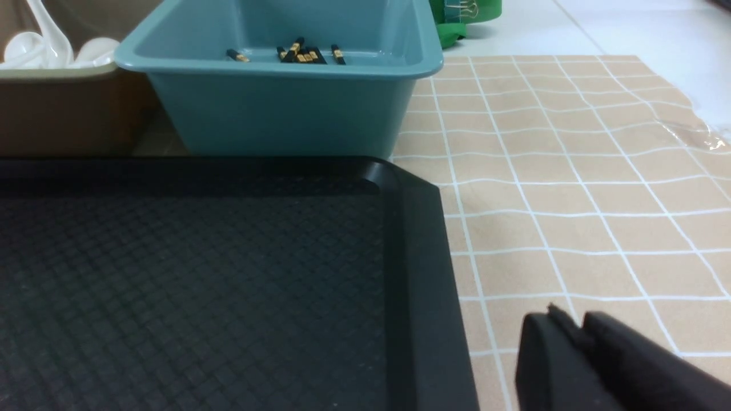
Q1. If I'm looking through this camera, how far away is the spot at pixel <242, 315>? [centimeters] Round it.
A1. Roughly 29 centimeters from the viewpoint.

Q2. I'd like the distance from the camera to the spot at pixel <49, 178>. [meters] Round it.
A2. I'd estimate 0.40 meters.

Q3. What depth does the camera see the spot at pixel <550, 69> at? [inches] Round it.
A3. 22 inches, roughly.

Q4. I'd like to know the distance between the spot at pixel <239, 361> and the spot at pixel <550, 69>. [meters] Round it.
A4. It's about 0.45 meters.

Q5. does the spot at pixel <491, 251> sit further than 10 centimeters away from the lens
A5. yes

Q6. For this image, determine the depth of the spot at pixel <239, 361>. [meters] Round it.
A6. 0.27 meters or so.

